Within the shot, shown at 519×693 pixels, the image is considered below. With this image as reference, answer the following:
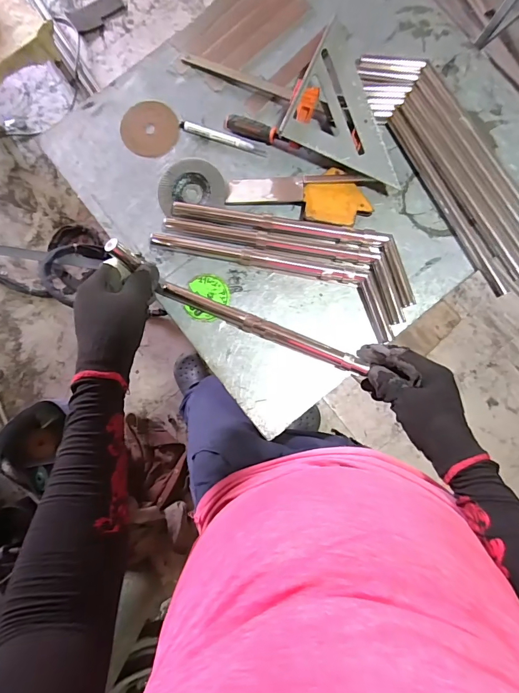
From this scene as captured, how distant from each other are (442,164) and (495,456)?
4.163 ft

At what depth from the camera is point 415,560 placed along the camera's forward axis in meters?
0.28

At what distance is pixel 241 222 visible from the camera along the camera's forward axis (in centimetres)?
54.5

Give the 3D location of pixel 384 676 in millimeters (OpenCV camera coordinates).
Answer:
(63, 165, 196)

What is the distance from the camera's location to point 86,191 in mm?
568

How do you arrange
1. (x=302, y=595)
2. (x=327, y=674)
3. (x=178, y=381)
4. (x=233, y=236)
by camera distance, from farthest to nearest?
(x=178, y=381), (x=233, y=236), (x=302, y=595), (x=327, y=674)

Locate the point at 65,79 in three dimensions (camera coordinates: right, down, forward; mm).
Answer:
(-769, -1055, 1553)

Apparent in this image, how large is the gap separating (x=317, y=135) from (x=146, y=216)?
0.26 metres

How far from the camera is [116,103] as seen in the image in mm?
578

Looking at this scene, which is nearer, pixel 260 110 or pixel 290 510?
pixel 290 510

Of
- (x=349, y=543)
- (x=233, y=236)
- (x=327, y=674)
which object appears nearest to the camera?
(x=327, y=674)

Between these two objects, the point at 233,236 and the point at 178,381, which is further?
the point at 178,381

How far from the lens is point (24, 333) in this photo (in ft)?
4.79

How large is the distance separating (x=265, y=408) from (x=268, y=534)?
0.23m

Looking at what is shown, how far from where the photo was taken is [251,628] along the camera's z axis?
23.9cm

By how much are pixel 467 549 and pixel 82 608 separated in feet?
1.06

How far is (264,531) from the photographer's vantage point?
0.32 meters

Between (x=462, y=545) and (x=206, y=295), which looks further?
(x=206, y=295)

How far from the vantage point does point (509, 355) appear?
1.44 meters

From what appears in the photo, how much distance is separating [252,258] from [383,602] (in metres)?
0.41

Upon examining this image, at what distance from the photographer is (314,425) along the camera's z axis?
1.34m

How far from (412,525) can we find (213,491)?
0.26 m

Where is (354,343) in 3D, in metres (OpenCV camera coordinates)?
(0.133, -0.003, 0.549)
